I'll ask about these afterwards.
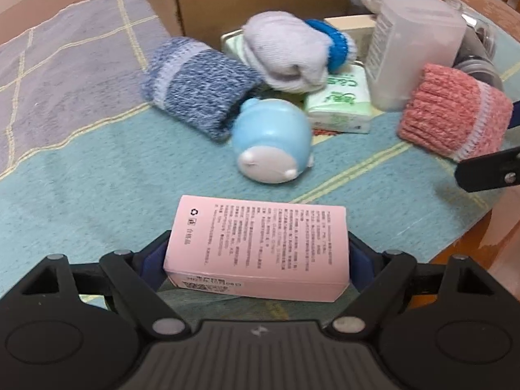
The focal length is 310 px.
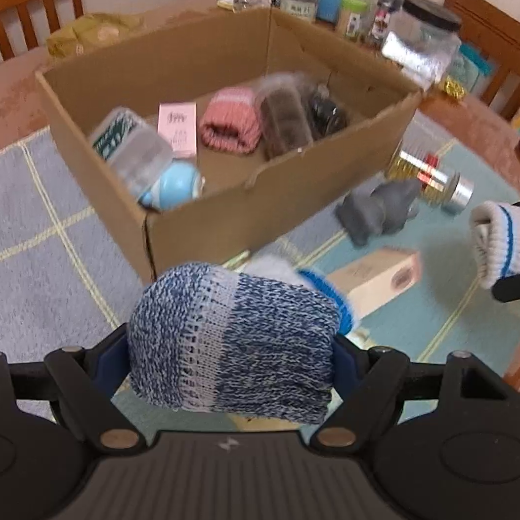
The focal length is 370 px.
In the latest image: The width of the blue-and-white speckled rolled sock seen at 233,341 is 0.07 metres.
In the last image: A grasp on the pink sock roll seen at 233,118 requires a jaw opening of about 0.06 metres.
